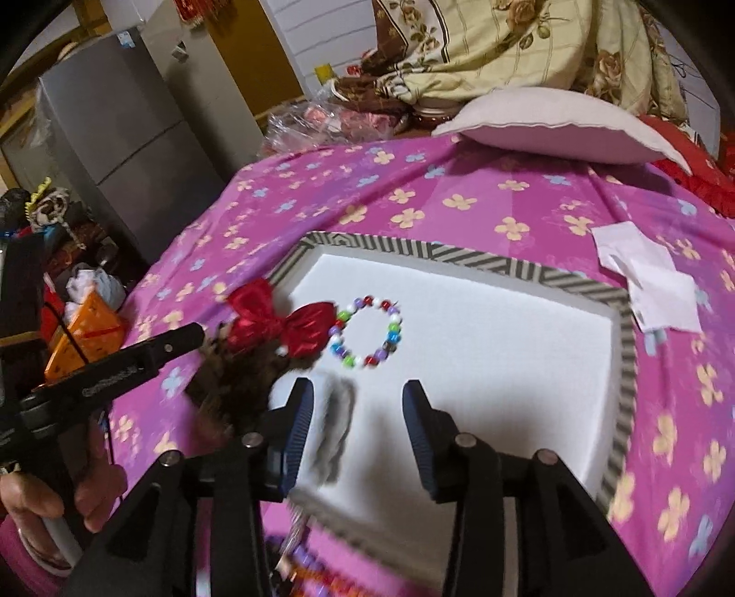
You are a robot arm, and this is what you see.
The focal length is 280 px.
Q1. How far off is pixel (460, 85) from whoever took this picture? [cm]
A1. 49.5 cm

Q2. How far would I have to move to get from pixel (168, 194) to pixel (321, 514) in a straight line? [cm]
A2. 135.1 cm

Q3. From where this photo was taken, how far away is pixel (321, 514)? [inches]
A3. 5.6 in

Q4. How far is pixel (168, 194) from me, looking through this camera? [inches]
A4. 38.7 in

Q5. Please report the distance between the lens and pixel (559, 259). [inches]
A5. 8.8 in

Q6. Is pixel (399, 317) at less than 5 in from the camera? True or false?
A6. false

